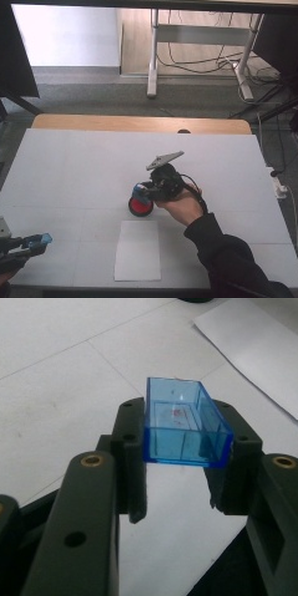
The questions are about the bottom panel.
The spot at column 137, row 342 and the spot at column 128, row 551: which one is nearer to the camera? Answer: the spot at column 128, row 551
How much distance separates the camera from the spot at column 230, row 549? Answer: about 7 inches
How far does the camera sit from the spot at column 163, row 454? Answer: about 4 inches
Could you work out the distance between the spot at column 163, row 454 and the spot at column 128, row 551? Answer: about 4 inches
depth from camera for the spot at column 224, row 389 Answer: about 10 inches
